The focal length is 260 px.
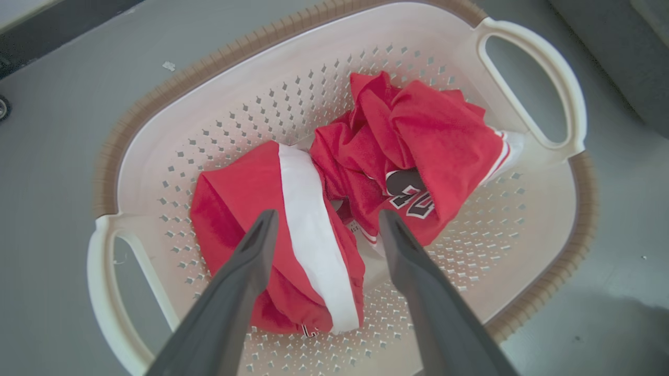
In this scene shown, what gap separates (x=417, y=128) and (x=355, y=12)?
91 millimetres

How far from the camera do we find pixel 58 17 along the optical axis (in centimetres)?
29.4

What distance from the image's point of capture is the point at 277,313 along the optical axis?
202 mm

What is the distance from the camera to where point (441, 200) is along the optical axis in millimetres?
162

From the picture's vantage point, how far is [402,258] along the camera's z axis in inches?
3.11

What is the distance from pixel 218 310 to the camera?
0.211ft

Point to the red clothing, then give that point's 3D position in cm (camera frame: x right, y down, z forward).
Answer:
[418,136], at (5.7, -3.1, 17.3)

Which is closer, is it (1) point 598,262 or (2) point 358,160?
(2) point 358,160

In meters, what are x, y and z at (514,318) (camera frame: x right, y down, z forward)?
(0.109, 0.083, 0.150)

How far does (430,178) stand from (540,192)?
0.104 meters

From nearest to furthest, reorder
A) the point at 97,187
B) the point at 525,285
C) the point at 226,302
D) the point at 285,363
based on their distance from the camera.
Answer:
1. the point at 226,302
2. the point at 97,187
3. the point at 525,285
4. the point at 285,363

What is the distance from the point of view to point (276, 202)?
0.667 feet

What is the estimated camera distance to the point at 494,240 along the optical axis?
0.217 m

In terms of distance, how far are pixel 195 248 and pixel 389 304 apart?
7.01 inches

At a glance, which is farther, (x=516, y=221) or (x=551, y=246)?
(x=516, y=221)

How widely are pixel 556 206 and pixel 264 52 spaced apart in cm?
23.5

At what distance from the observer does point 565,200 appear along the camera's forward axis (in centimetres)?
17.8

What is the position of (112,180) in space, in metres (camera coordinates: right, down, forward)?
(-0.135, -0.001, 0.150)
